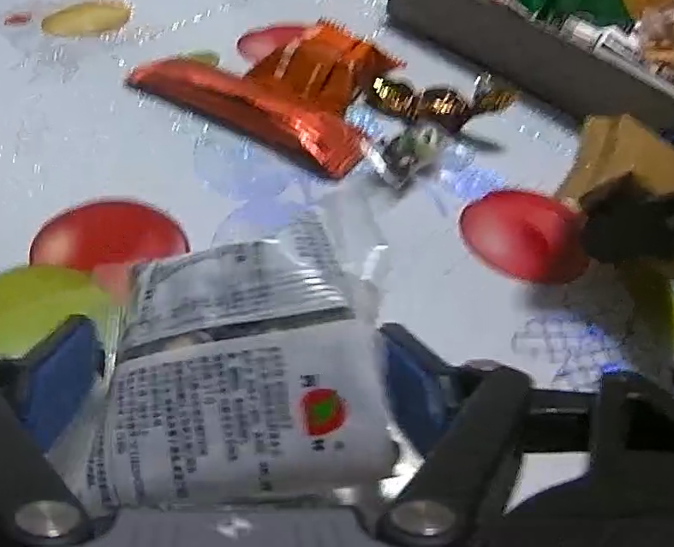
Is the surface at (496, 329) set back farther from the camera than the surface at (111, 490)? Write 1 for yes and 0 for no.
1

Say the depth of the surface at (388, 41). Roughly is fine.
34 centimetres

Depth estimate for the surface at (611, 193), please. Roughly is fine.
19 centimetres

